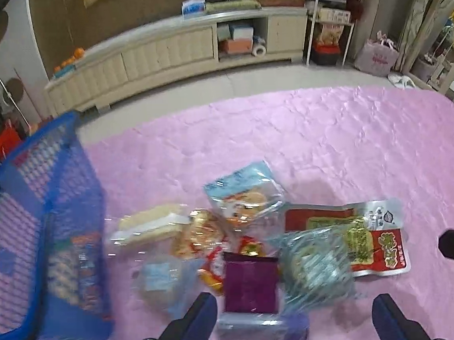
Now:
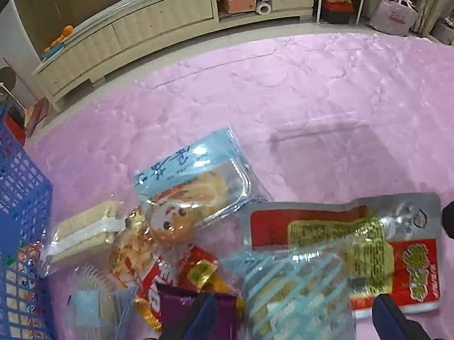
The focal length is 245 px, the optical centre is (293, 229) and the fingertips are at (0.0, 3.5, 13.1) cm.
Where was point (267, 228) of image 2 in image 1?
[294, 220]
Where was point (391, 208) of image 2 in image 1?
[369, 210]
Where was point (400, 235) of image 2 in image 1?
[375, 226]
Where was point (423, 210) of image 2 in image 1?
[390, 211]
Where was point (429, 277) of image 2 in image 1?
[397, 253]
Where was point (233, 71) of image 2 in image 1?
[255, 118]
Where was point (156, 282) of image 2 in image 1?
[223, 253]
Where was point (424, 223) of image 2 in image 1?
[391, 219]
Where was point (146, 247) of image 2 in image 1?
[209, 234]
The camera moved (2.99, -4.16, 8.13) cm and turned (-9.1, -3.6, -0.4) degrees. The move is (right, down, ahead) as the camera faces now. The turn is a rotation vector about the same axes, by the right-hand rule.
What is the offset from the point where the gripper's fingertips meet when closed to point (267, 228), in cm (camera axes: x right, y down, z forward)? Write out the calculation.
Match in image 1: (294, 220)
Lens distortion: small
Corrected for the turn = (294, 220) rotated by (9.1, 3.6, 0.4) degrees = (310, 180)
Shift in y = 180 - 228 = -48 px
Pixels from centre = 180 - 229 = -49 px
Depth = (focal length * move down - pixels from centre * move ahead) / shift = (245 * (-4.16) - (-49) * 8.13) / (-48) = (-1019.2 - (-398.37)) / (-48) = -620.83 / (-48) = 12.9 cm
Right of the camera = (x - centre x) * depth / focal length = (267 - 293) * 12.9 / 245 = -1.4 cm
Down from the camera = (y - centre y) * depth / focal length = (228 - 229) * 12.9 / 245 = -0.1 cm
From the fingertips = (right, down, depth) - fingertips = (-1.4, -0.1, 12.9) - (0.0, 3.5, 13.1) = (-1.4, -3.6, -0.2) cm
If I closed now, would that point be between the fingertips? no
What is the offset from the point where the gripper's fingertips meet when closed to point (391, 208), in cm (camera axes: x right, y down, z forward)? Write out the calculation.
Match in image 1: (369, 210)
Lens distortion: small
Corrected for the turn = (369, 210) rotated by (9.1, 3.6, 0.4) degrees = (389, 170)
Shift in y = 170 - 208 = -38 px
Pixels from centre = 170 - 229 = -59 px
Depth = (focal length * move down - pixels from centre * move ahead) / shift = (245 * (-4.16) - (-59) * 8.13) / (-38) = (-1019.2 - (-479.67)) / (-38) = -539.53 / (-38) = 14.2 cm
Right of the camera ~ 6.1 cm
Down from the camera ~ -1.3 cm
From the fingertips = (right, down, depth) - fingertips = (6.1, -1.3, 14.2) - (0.0, 3.5, 13.1) = (6.1, -4.8, 1.1) cm
If I closed now, would that point be between the fingertips? no
